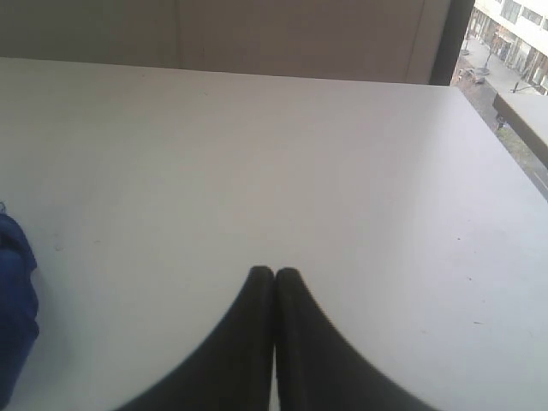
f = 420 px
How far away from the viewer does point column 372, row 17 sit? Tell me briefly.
0.782 m, roughly.
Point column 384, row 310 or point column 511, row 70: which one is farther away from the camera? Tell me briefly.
Probably point column 511, row 70.
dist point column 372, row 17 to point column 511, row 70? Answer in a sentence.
My estimate is 1.976 m.
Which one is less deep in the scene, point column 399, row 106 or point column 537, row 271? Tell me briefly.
point column 537, row 271
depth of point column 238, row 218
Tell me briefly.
Estimated at 0.397 m.
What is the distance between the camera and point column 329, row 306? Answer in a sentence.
The camera is 0.317 m from point column 329, row 306.
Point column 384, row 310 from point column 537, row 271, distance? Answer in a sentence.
It comes to 0.146 m.
